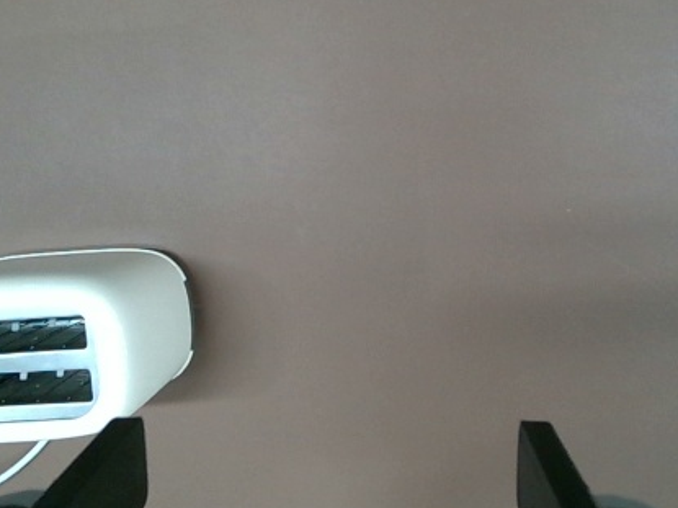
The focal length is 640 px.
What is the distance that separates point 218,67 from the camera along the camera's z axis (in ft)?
2.012

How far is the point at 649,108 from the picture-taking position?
584 mm

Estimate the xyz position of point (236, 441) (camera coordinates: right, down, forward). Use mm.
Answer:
(-104, 190, 658)

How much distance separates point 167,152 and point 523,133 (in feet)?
1.142

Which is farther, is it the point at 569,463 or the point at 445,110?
the point at 445,110

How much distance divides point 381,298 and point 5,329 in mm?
335

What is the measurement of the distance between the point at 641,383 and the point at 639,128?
0.821ft

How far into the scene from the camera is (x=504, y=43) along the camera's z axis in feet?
1.929

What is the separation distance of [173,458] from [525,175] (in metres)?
0.454

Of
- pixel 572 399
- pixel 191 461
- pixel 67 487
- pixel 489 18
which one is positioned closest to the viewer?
pixel 67 487

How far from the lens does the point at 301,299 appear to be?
635mm

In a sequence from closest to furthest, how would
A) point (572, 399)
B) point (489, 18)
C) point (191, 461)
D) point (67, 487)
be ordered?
point (67, 487)
point (489, 18)
point (572, 399)
point (191, 461)

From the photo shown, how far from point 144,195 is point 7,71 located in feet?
0.601

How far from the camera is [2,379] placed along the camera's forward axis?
22.19 inches

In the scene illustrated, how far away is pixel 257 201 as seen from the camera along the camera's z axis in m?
0.626

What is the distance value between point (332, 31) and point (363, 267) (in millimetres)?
230

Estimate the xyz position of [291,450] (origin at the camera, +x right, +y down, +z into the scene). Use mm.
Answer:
(-47, 198, 654)

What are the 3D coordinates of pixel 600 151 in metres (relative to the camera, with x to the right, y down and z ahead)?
(0.252, -0.099, 0.593)

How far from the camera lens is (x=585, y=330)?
615mm

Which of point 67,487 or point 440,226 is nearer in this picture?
point 67,487

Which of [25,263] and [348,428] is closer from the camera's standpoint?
[25,263]

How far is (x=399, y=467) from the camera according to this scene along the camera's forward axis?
0.648m

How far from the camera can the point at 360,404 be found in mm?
643
